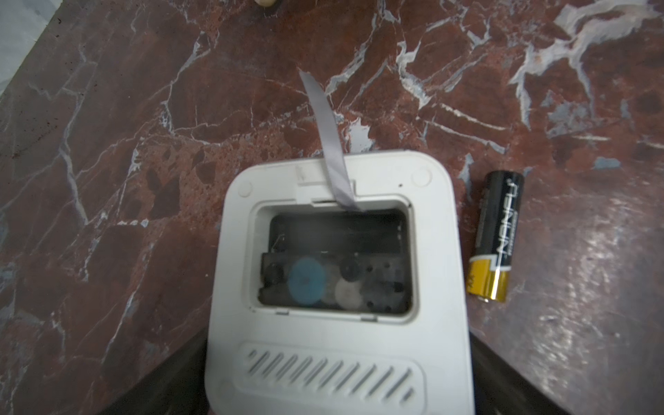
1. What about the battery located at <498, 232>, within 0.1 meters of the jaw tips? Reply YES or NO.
YES
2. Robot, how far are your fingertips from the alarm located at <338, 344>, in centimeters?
Roughly 2.8 centimeters.
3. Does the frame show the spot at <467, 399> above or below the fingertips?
Below.
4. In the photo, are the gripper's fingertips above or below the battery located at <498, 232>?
Below.
